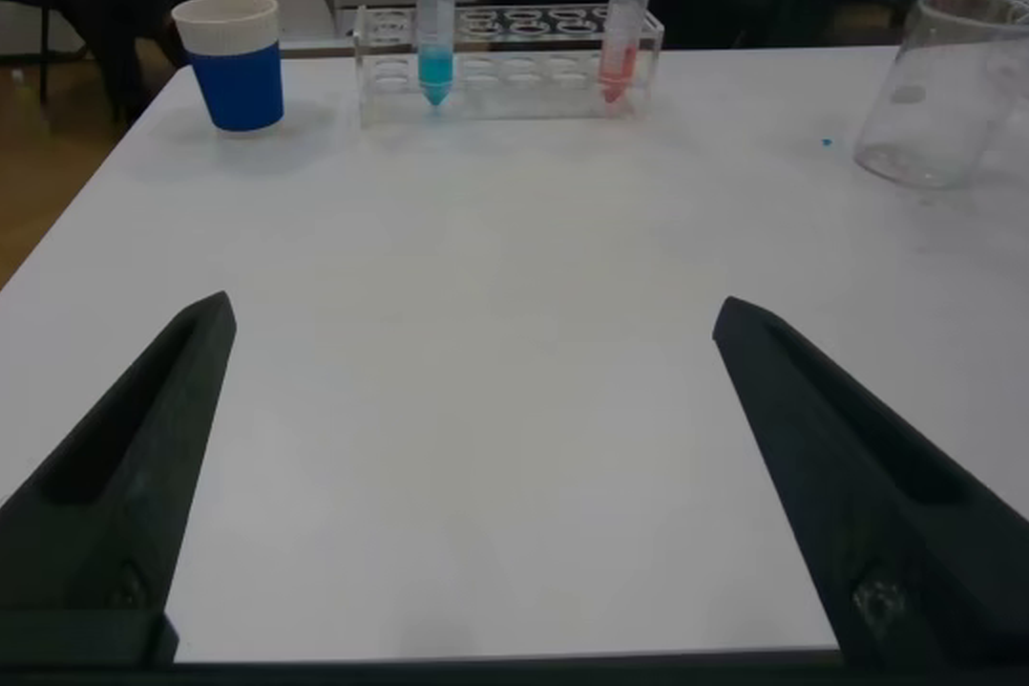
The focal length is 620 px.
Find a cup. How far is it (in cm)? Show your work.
Position in the image: (249, 104)
Edges: (194, 66), (280, 62)
Span in pixels = √((280 − 194)² + (66 − 62)²) = 86 px
Actual span ≈ 6.3 cm
Depth = focal length × actual span ÷ span in pixels = 620 × 6.3 ÷ 86 = 45.4 cm
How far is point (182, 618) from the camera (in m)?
0.222
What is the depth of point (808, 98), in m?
0.538
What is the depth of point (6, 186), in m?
1.937
